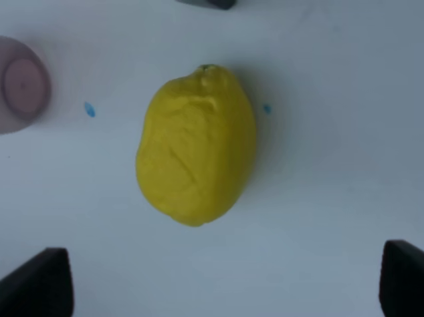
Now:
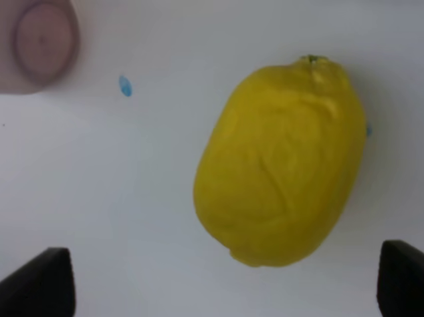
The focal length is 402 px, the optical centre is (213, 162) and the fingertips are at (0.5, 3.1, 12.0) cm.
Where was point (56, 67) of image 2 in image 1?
[36, 105]
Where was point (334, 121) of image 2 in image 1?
[215, 112]
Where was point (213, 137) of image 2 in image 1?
[143, 138]
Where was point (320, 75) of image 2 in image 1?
[205, 80]
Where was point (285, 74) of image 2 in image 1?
[181, 84]
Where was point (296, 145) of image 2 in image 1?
[191, 134]
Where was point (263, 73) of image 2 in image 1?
[166, 86]
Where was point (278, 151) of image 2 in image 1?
[180, 141]
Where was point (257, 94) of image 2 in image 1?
[163, 103]
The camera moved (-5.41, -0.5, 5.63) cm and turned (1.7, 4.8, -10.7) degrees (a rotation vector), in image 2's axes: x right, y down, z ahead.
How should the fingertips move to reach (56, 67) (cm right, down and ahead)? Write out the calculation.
In image 1: (36, 105)
Lens distortion: small
Without the rotation = (36, 105) rotated by (-1.7, -4.8, 10.7) degrees = (9, 79)
Disparity in x = 9 - 56 = -47 px
Pixels from centre = 9 - 213 = -204 px
Depth = (focal length · move right - pixels from centre · move ahead) / disparity = (402 · (-5.41) - (-204) · 5.63) / (-47) = (-2174.82 - (-1148.52)) / (-47) = -1026.3 / (-47) = 21.8 cm
Right of the camera = (x - centre x) · depth / focal length = (56 - 213) · 21.8 / 402 = -8.5 cm
Down from the camera = (y - centre y) · depth / focal length = (67 - 162) · 21.8 / 402 = -5.2 cm
Offset = (right, down, depth) - fingertips = (-8.5, -5.2, 21.8) - (0.5, 3.1, 12.0) = (-9.0, -8.3, 9.8) cm
If I closed now, would that point be between the fingertips? no
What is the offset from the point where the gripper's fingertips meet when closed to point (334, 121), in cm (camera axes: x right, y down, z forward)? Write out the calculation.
In image 1: (215, 112)
Lens distortion: small
Without the rotation = (215, 112) rotated by (-1.7, -4.8, 10.7) degrees = (190, 122)
Disparity in x = 190 - 334 = -144 px
Pixels from centre = 190 - 213 = -23 px
Depth = (focal length · move right - pixels from centre · move ahead) / disparity = (402 · (-5.41) - (-23) · 5.63) / (-144) = (-2174.82 - (-129.49)) / (-144) = -2045.33 / (-144) = 14.2 cm
Right of the camera = (x - centre x) · depth / focal length = (334 - 213) · 14.2 / 402 = 4.3 cm
Down from the camera = (y - centre y) · depth / focal length = (121 - 162) · 14.2 / 402 = -1.4 cm
Offset = (right, down, depth) - fingertips = (4.3, -1.4, 14.2) - (0.5, 3.1, 12.0) = (3.8, -4.5, 2.2) cm
If I closed now, would that point be between the fingertips? no
